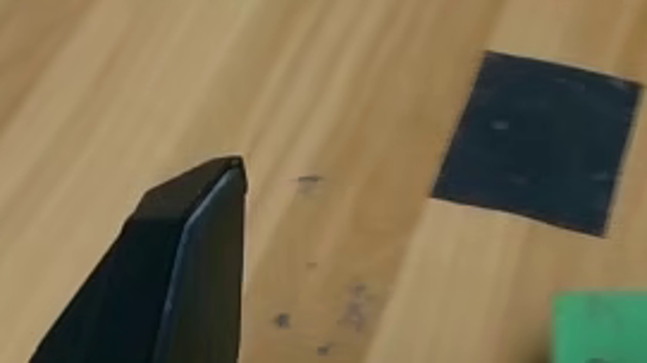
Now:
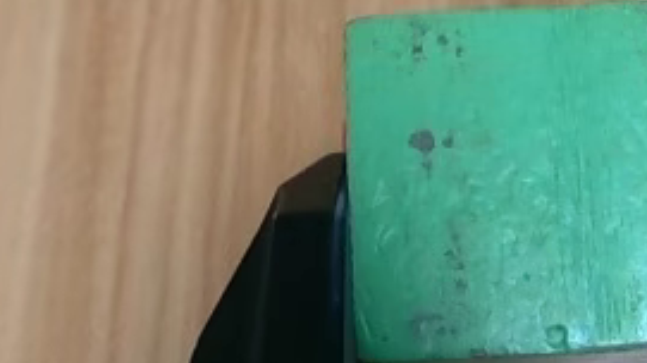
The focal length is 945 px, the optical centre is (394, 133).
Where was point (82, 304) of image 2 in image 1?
[252, 88]
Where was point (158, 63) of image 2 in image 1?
out of view
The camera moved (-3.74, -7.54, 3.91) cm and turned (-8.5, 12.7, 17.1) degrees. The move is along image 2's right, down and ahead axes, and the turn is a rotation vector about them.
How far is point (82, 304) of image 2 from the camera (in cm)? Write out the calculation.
Same point in image 1: (252, 88)
Lens distortion: small
Without the rotation = (252, 88) rotated by (8.5, -12.7, -17.1) degrees = (-4, 20)
Disparity in y = 20 - 304 = -284 px
Pixels from centre = 20 - 133 = -113 px
Depth = (focal length · move down - pixels from centre · move ahead) / disparity = (945 · (-7.54) - (-113) · 3.91) / (-284) = (-7125.3 - (-441.83)) / (-284) = -6683.47 / (-284) = 23.5 cm
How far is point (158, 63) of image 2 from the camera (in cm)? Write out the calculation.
Same point in image 1: out of view, so can't triangulate
Depth ≈ 26.3 cm
